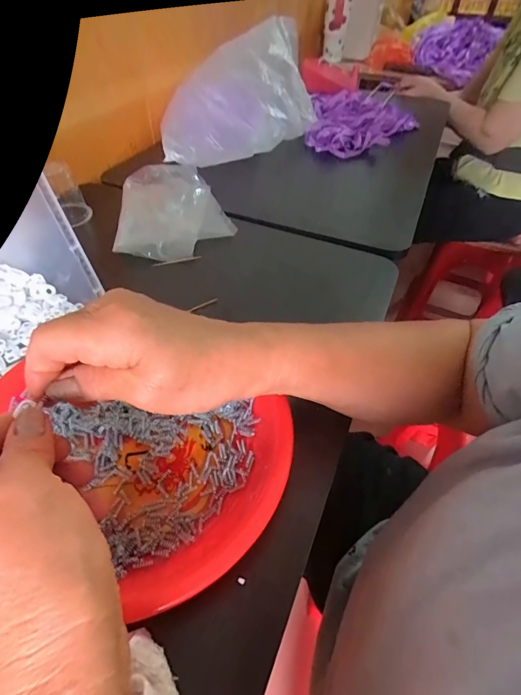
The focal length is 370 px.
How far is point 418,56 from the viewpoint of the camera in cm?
109.4

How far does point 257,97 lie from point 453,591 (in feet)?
2.23

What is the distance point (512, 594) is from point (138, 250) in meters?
0.44

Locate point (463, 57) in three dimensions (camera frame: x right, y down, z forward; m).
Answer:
(0.601, -0.857, 1.098)

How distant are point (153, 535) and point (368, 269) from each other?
38.4 cm

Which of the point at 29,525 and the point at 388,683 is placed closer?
the point at 29,525

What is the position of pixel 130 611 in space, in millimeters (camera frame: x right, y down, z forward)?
(-69, 140, 198)

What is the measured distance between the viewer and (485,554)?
7.72 inches

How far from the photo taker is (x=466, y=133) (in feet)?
3.22

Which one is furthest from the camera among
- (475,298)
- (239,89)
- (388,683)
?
(475,298)

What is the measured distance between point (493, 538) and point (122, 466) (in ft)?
0.77

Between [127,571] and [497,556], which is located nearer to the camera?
[497,556]

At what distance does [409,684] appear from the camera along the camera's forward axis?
0.642 feet

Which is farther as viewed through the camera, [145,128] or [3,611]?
[145,128]

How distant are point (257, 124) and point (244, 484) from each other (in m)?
0.58

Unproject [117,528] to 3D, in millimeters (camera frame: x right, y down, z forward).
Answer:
(-92, 116, 239)

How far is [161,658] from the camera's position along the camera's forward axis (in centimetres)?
19.3

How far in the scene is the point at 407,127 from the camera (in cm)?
79.9

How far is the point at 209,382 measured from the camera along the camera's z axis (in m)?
0.20

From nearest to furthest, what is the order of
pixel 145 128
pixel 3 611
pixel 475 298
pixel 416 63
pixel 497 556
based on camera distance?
pixel 3 611 < pixel 497 556 < pixel 145 128 < pixel 416 63 < pixel 475 298

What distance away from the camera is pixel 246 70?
23.45 inches

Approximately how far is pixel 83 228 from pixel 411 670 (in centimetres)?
56.6

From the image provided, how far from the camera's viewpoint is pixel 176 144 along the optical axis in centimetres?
56.9
